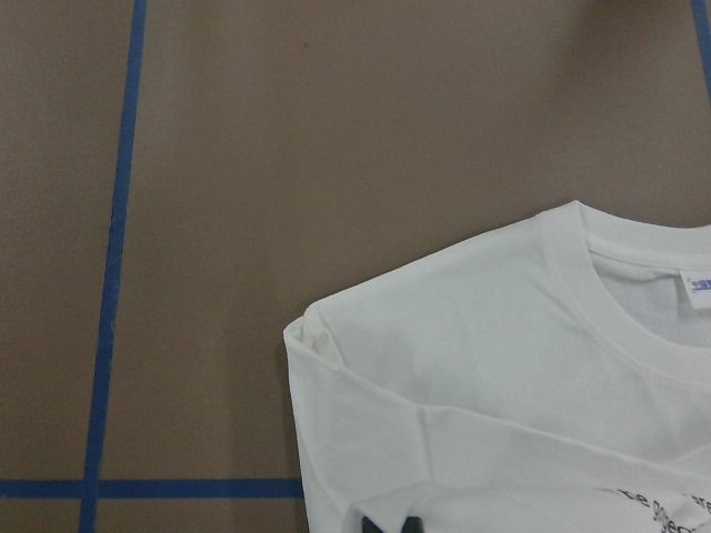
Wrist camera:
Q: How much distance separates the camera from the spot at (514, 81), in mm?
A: Estimated at 339 mm.
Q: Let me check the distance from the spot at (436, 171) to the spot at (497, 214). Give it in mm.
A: Best guess: 47 mm.
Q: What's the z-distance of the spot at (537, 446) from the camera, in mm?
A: It's roughly 273 mm from the lens.
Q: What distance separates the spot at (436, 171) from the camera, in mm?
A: Approximately 325 mm.
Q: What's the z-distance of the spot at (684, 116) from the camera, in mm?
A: Maybe 330 mm.
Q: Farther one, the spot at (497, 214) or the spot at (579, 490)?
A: The spot at (497, 214) is more distant.
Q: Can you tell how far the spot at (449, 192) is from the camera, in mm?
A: Approximately 321 mm.
